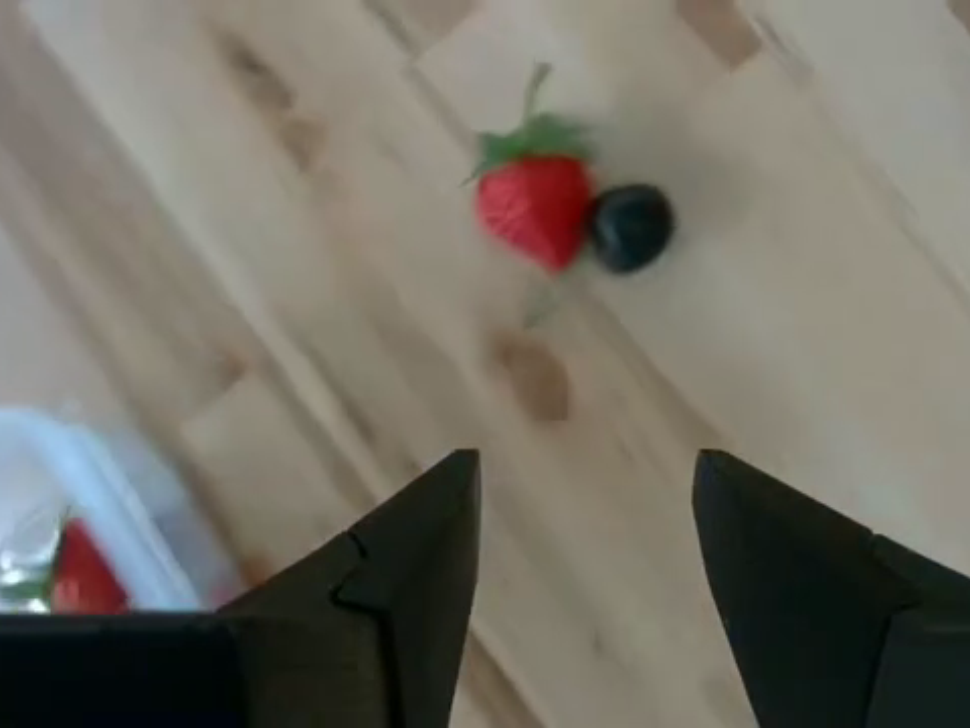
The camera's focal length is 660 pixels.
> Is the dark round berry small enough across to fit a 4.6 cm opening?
Yes.
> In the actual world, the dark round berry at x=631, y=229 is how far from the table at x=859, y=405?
8.6 cm.
